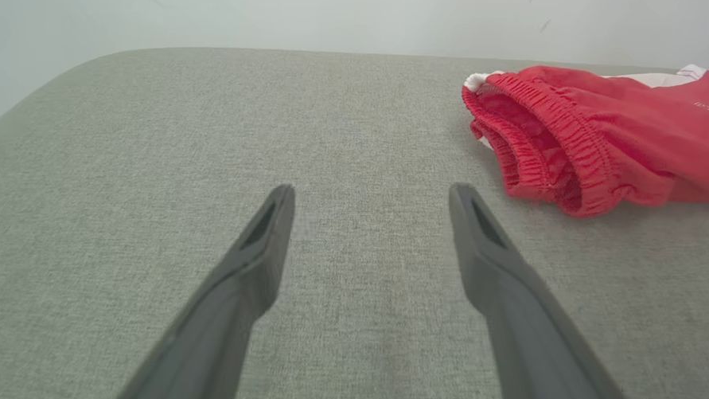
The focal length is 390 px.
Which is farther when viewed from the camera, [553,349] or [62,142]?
[62,142]

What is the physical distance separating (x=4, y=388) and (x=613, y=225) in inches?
12.52

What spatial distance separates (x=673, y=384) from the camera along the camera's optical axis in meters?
0.17

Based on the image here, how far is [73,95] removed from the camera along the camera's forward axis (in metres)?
0.36

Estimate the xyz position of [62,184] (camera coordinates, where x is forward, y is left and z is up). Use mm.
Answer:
(252, 190, 10)

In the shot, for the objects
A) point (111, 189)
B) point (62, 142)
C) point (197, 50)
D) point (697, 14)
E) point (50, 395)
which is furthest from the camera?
point (697, 14)

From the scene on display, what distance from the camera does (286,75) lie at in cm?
36.9

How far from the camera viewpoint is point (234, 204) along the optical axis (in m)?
0.23

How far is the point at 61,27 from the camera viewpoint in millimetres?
580

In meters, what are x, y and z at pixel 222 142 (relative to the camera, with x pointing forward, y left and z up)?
(0.279, 0.094, 0.041)

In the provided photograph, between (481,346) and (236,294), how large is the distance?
137 mm

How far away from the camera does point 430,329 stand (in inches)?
7.13

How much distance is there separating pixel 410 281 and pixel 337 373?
56mm

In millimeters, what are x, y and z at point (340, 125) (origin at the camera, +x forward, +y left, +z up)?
(293, 10, 57)

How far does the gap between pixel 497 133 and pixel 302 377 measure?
6.83 inches

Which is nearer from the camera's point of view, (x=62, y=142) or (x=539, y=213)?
(x=539, y=213)

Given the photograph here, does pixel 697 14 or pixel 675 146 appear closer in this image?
pixel 675 146

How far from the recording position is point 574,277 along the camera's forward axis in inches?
7.85

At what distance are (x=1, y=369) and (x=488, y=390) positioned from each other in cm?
21.5

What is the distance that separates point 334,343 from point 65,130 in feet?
0.92

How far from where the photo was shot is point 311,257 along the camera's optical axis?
8.13 inches

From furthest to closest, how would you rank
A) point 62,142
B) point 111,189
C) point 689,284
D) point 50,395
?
1. point 62,142
2. point 111,189
3. point 689,284
4. point 50,395

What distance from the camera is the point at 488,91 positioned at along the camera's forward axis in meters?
0.24
